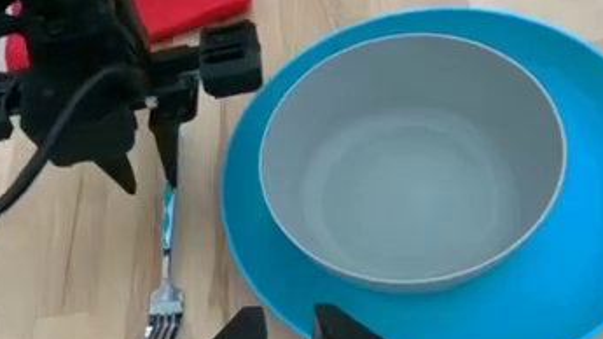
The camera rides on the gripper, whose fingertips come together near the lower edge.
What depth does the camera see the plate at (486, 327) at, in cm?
about 30.0 cm

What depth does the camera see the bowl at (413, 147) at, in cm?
about 36.4 cm

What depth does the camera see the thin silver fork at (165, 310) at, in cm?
about 36.5 cm

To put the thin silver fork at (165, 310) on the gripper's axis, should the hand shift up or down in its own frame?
down

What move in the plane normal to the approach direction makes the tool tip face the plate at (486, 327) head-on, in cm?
right by 12.5 cm, down by 9.7 cm

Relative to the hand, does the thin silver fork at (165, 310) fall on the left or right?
left

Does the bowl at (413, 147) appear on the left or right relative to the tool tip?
right

